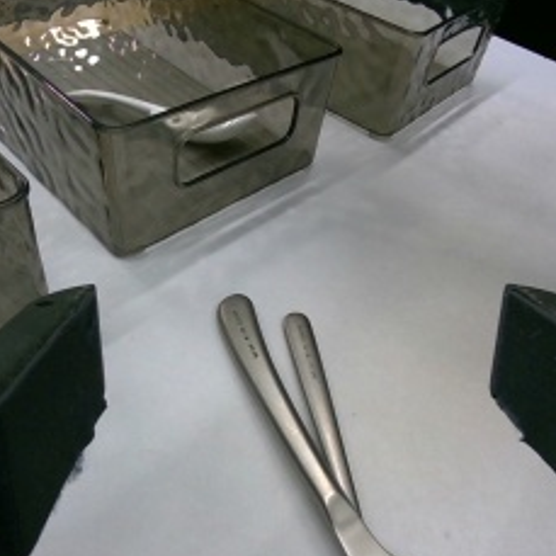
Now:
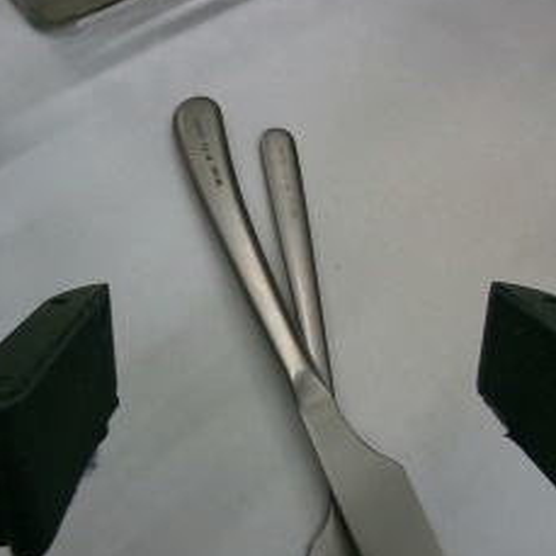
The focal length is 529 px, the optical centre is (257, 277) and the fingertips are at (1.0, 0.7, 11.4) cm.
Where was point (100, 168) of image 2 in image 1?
[165, 351]
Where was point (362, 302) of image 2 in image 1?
[377, 441]
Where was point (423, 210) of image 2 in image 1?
[417, 365]
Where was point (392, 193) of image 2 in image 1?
[390, 354]
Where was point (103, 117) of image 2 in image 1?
[165, 314]
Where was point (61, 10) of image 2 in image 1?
[135, 243]
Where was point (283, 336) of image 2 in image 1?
[314, 468]
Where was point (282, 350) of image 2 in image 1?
[315, 479]
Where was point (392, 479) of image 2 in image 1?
out of view
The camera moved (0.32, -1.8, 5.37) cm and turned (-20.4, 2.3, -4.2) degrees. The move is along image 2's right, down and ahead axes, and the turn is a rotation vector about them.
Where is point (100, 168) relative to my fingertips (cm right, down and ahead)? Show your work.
In image 1: (165, 351)
Lens distortion: small
Without the rotation = (165, 351) rotated by (20.4, -2.3, 4.2) degrees = (143, 152)
Disparity in x = 143 - 100 = 43 px
Pixels from centre = 143 - 257 = -114 px
Depth = (focal length * move right - pixels from centre * move ahead) / disparity = (529 * 0.32 - (-114) * 5.37) / 43 = (169.28 - (-612.18)) / 43 = 781.46 / 43 = 18.2 cm
Right of the camera = (x - centre x) * depth / focal length = (100 - 257) * 18.2 / 529 = -5.4 cm
Down from the camera = (y - centre y) * depth / focal length = (168 - 277) * 18.2 / 529 = -3.8 cm
Offset = (right, down, depth) - fingertips = (-5.4, -3.8, 18.2) - (1.0, 0.7, 11.4) = (-6.4, -4.5, 6.8) cm
Is that point where the fingertips would close? no
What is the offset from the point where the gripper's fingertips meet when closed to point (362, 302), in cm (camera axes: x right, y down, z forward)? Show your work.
In image 1: (377, 441)
Lens distortion: small
Without the rotation = (377, 441) rotated by (20.4, -2.3, 4.2) degrees = (345, 254)
Disparity in y = 254 - 302 = -48 px
Pixels from centre = 254 - 277 = -23 px
Depth = (focal length * move down - pixels from centre * move ahead) / disparity = (529 * (-1.8) - (-23) * 5.37) / (-48) = (-952.2 - (-123.51)) / (-48) = -828.69 / (-48) = 17.3 cm
Right of the camera = (x - centre x) * depth / focal length = (362 - 257) * 17.3 / 529 = 3.4 cm
Down from the camera = (y - centre y) * depth / focal length = (302 - 277) * 17.3 / 529 = 0.8 cm
Offset = (right, down, depth) - fingertips = (3.4, 0.8, 17.3) - (1.0, 0.7, 11.4) = (2.4, 0.1, 5.9) cm
Is that point where the fingertips would close? no
